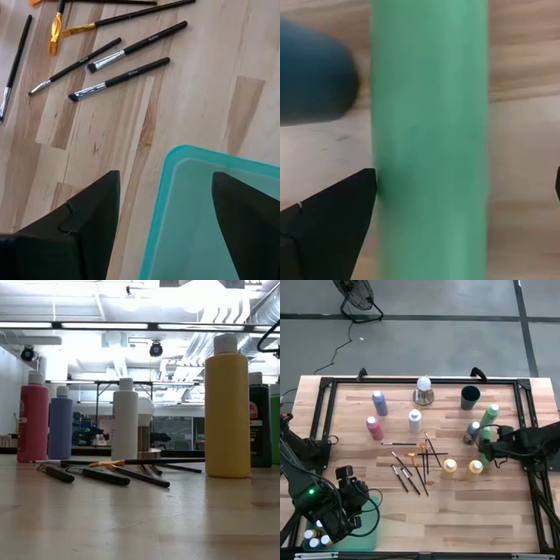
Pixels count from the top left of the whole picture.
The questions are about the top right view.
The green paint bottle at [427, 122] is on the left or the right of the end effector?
Left.
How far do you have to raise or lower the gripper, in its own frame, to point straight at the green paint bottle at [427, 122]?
Up 0.8 in.
